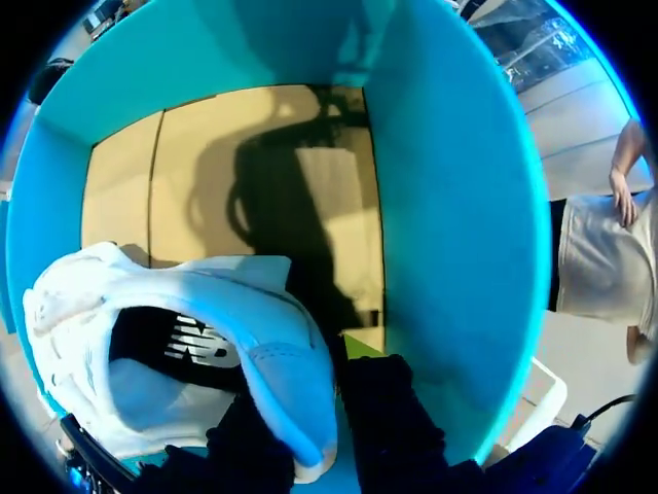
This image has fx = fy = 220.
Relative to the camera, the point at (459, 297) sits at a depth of nine centimetres.
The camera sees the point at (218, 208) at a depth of sixteen centimetres.
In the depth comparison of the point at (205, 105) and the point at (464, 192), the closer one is the point at (464, 192).
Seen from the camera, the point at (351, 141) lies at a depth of seventeen centimetres.
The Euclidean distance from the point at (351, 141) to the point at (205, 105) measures fifteen centimetres.
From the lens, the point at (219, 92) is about fifteen centimetres away.
